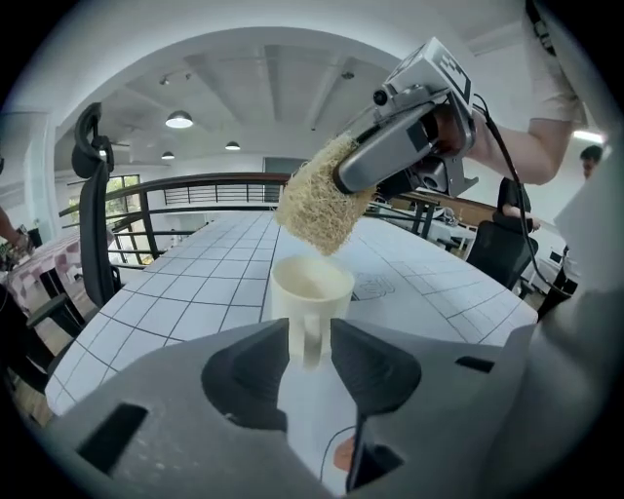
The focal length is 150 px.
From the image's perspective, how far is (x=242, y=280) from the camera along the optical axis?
0.852ft

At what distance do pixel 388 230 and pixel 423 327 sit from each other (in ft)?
2.106

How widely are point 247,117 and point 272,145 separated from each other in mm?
1576

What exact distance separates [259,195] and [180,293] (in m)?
6.992

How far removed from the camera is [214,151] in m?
4.957

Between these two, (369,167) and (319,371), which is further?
(319,371)

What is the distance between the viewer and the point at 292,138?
5495 millimetres

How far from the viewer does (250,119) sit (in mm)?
4411

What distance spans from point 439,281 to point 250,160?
23.959 feet

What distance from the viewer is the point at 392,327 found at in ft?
0.601

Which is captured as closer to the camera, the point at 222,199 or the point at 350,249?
the point at 350,249

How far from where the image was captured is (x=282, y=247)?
0.418 m

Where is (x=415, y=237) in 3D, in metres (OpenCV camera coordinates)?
(0.531, -0.057, 0.666)

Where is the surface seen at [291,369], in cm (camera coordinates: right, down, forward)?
(-2.2, 12.8, 12.8)

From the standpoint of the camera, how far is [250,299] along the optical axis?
21.7 cm

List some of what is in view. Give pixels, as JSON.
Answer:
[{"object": "scrubber", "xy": [317, 207]}, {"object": "white cup", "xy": [310, 291]}]

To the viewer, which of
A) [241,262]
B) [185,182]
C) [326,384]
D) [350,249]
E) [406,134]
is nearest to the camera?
[406,134]

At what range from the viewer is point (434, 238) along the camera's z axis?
4.575ft
